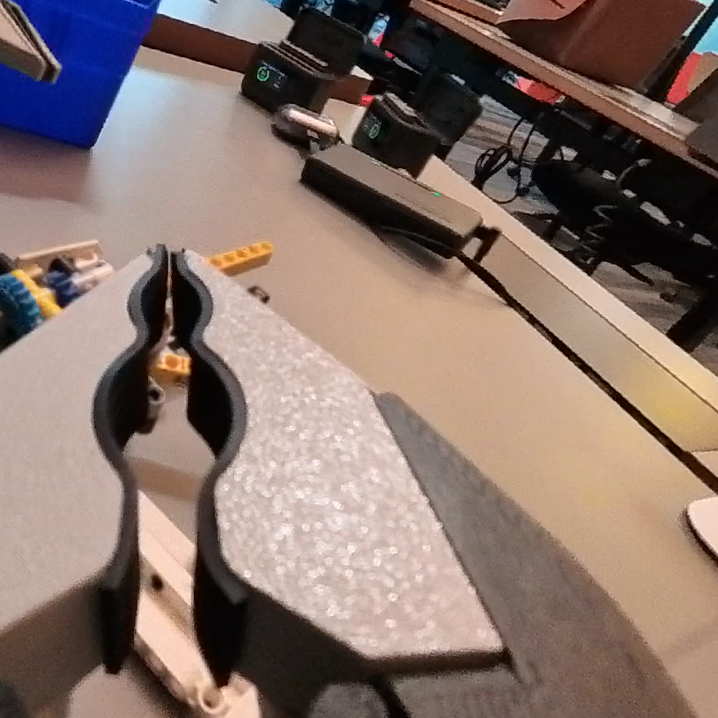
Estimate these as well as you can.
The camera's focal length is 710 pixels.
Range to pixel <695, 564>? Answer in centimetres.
38.5 centimeters.
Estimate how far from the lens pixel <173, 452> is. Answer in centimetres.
25.1 centimeters.
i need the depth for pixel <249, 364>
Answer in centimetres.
10.0 centimeters.
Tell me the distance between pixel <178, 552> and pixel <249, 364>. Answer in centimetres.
13.1 centimeters.
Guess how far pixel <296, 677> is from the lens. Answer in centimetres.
7.3 centimeters.
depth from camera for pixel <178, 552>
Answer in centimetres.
21.0 centimeters.
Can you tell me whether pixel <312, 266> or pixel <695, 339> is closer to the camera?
Pixel <312, 266>.
